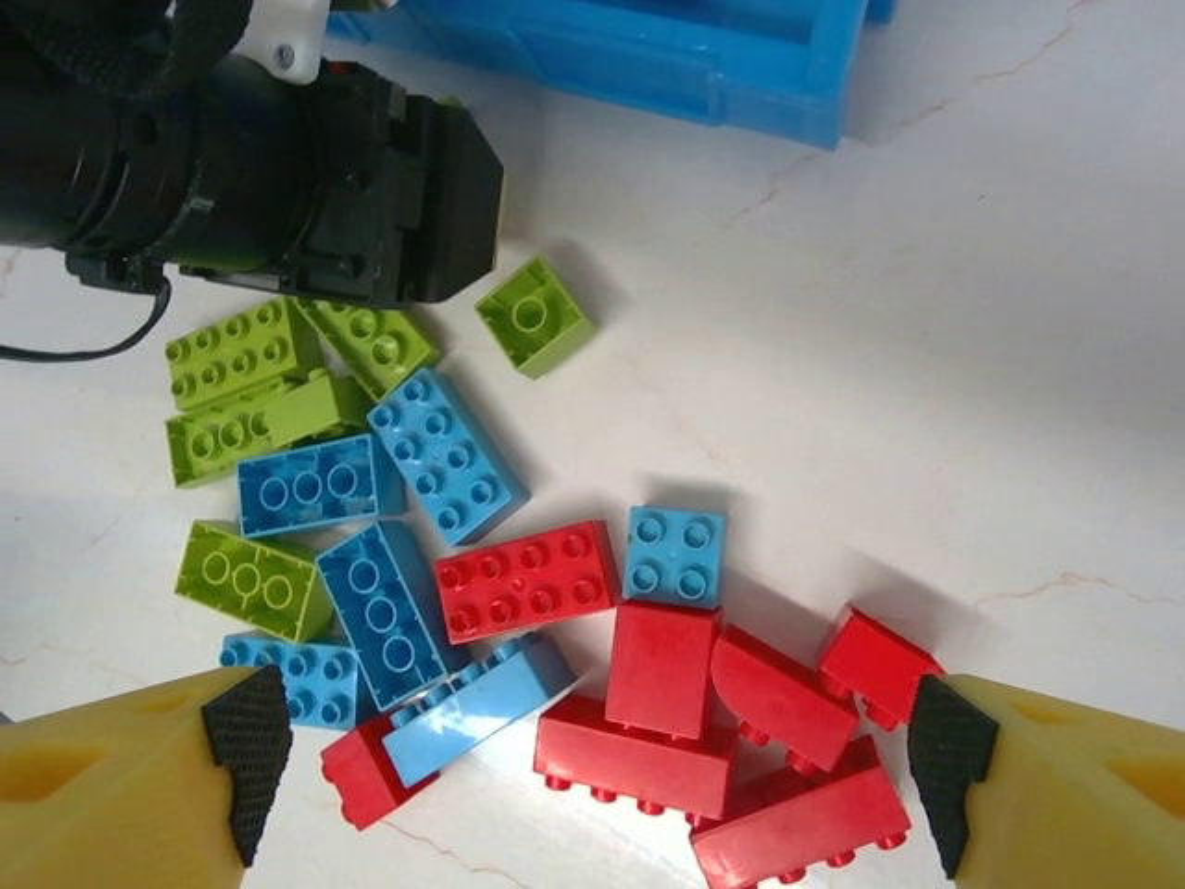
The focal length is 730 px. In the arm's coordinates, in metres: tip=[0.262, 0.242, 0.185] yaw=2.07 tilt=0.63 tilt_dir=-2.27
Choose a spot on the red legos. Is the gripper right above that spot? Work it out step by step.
Red legos: pixel (741, 723)
Going straight down, the gripper lands at: (718, 598)
Error right in the image ≈ 0.007 m
Error up in the image ≈ -0.037 m
Image right, in the arm's axes = (cos(yaw), sin(yaw)) = (cos(2.07), sin(2.07)) = (-0.479, 0.878)
Image up, in the arm's axes = (-sin(yaw), cos(yaw)) = (-0.878, -0.479)
Move = error right · image right + error up · image up = 0.007 · (-0.479, 0.878) + (-0.037) · (-0.878, -0.479) = (0.029, 0.024) m
Goal = tip + move = (0.262, 0.242) + (0.029, 0.024) = (0.291, 0.266) m
Distance to move = √(0.029² + 0.024²) = 0.038 m
Lined up (within 0.02 m)? 0.038 ≥ 0.02, so no
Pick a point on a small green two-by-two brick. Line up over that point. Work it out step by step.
Small green two-by-two brick: pixel (536, 315)
Going straight down, the gripper lands at: (718, 598)
Error right in the image ≈ -0.068 m
Error up in the image ≈ 0.103 m
Image right, in the arm's axes = (cos(yaw), sin(yaw)) = (cos(2.07), sin(2.07)) = (-0.479, 0.878)
Image up, in the arm's axes = (-sin(yaw), cos(yaw)) = (-0.878, -0.479)
Move = error right · image right + error up · image up = -0.068 · (-0.479, 0.878) + 0.103 · (-0.878, -0.479) = (-0.058, -0.109) m
Goal = tip + move = (0.262, 0.242) + (-0.058, -0.109) = (0.204, 0.133) m
Distance to move = √((-0.058)² + (-0.109)²) = 0.123 m
Lined up before the move (within 0.02 m)? 0.123 ≥ 0.02, so no
